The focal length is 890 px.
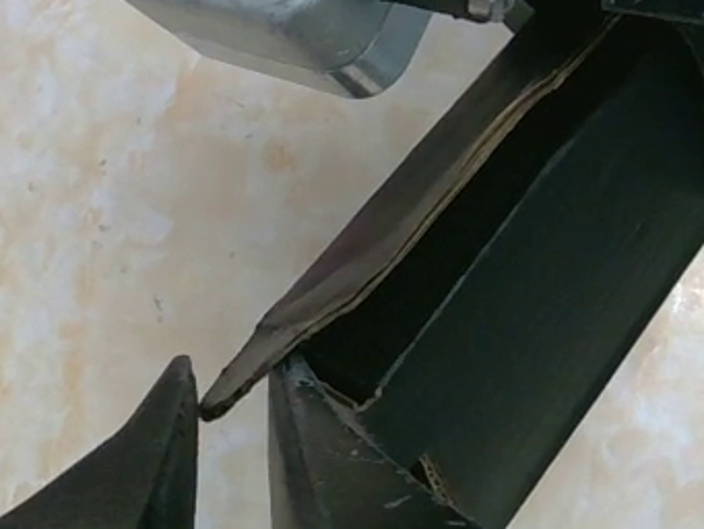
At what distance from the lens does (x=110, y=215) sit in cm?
34.3

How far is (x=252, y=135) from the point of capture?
0.34m

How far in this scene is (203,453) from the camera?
0.31 meters

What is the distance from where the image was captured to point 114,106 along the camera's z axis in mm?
358

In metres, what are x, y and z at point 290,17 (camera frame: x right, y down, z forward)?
(-0.007, -0.028, 0.103)

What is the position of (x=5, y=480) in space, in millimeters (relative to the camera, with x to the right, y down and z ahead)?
(-128, 80, 316)

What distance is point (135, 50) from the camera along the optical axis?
364mm

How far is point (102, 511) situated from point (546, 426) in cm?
13.5

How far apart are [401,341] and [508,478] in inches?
2.36

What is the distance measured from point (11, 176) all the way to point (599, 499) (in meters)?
0.25

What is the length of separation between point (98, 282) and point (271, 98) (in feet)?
0.32

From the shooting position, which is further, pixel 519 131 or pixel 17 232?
pixel 17 232

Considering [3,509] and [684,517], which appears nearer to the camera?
[684,517]

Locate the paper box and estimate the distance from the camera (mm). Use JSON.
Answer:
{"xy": [533, 269], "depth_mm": 169}

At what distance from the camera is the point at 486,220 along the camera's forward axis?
0.16 m

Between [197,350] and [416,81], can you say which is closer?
[197,350]

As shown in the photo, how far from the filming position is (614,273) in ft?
0.64

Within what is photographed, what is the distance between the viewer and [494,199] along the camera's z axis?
159 mm
